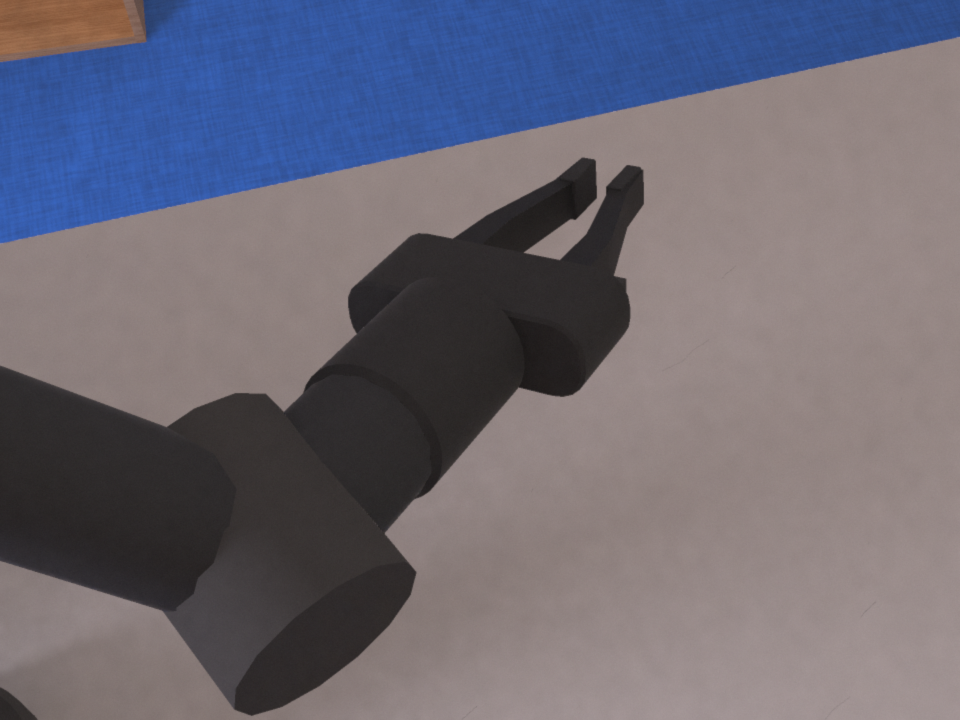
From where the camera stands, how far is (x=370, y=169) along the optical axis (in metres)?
0.901

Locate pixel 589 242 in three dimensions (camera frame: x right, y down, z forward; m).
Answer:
(0.049, -0.052, 0.637)

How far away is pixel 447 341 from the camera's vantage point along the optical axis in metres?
0.551

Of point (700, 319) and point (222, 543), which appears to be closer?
point (222, 543)

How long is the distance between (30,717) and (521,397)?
311mm

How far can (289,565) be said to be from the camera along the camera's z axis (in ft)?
1.496

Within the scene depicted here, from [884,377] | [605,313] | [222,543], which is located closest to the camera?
[222,543]

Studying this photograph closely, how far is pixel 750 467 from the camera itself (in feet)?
2.622

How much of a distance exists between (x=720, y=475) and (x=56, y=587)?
1.199 feet

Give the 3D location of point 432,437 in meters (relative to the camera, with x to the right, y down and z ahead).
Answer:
(-0.018, 0.029, 0.532)

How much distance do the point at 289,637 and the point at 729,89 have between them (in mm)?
585

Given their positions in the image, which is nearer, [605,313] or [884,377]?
[605,313]

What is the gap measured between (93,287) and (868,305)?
0.461 meters

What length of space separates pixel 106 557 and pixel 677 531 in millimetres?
401

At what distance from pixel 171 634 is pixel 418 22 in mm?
1439

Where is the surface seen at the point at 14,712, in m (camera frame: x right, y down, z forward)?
(-0.227, 0.172, 0.700)

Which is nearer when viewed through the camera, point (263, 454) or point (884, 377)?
point (263, 454)

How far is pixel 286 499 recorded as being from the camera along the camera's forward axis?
0.470 m

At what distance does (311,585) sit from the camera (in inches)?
17.82

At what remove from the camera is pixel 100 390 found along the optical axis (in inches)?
32.52

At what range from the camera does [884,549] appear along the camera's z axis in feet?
2.542

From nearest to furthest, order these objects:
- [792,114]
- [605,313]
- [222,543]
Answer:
[222,543], [605,313], [792,114]

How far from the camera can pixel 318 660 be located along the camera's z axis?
0.491 meters
